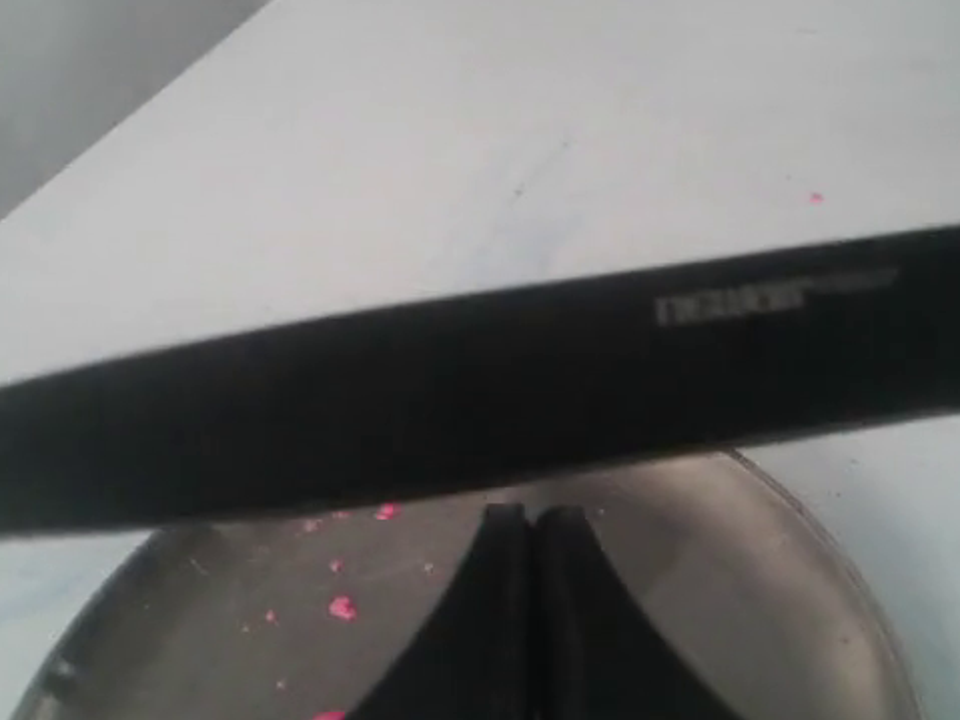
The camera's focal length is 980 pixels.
claw tip to the plate at pixel [782, 600] distance - 189 mm
